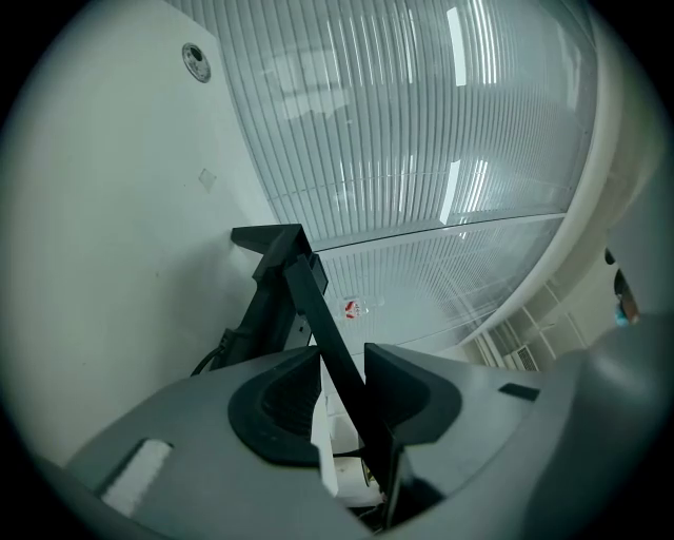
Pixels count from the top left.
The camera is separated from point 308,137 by 10.4 inches.
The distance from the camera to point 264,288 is 5.1 inches.
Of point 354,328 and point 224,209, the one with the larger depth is point 354,328.
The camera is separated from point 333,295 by 25.4 inches.
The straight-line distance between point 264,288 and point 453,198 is 21.4 inches.
